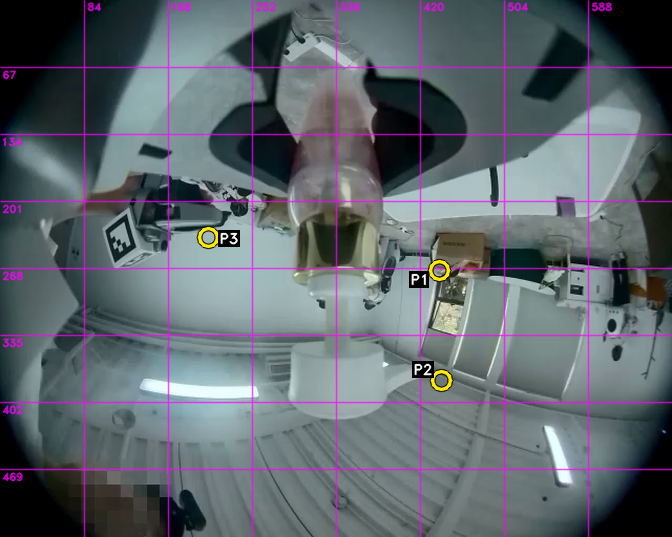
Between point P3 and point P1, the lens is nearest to point P3.
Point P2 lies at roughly 2.7 metres from the camera.
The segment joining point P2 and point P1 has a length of 2.5 metres.
